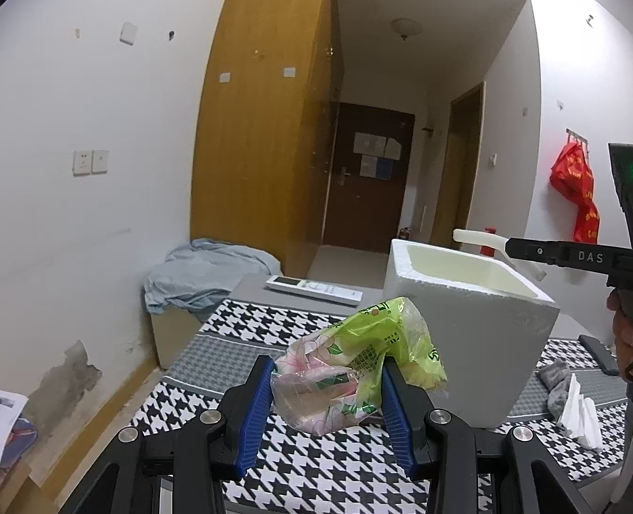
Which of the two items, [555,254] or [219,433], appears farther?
[555,254]

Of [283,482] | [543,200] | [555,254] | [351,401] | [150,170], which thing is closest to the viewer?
[351,401]

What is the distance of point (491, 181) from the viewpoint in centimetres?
169.5

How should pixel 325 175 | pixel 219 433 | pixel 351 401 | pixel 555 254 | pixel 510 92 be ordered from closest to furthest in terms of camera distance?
pixel 219 433, pixel 351 401, pixel 555 254, pixel 510 92, pixel 325 175

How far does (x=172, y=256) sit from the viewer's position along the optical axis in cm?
136.8

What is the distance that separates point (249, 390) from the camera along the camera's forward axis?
0.283 ft

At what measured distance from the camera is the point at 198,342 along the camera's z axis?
14.53 inches

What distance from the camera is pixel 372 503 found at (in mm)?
167

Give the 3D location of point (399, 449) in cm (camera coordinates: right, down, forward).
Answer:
(2.5, 5.8, 7.1)

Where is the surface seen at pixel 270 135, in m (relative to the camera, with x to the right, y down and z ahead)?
(-0.239, -0.638, 1.393)

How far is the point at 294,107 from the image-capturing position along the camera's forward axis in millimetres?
1342

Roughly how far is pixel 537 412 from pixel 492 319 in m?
0.213

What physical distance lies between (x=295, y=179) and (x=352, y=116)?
2.671m

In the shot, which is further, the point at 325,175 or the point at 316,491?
the point at 325,175

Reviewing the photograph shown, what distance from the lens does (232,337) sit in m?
0.395

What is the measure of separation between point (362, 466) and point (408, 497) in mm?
54

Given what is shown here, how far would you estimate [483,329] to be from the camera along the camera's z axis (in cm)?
22.0

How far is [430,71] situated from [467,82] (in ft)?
3.615

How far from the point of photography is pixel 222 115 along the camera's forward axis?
137.9cm

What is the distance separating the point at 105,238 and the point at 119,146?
356 millimetres

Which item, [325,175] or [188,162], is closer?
[188,162]

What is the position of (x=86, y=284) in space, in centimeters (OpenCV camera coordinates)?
(-83.3, 7.0, 79.0)

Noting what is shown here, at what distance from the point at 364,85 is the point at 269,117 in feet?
9.369
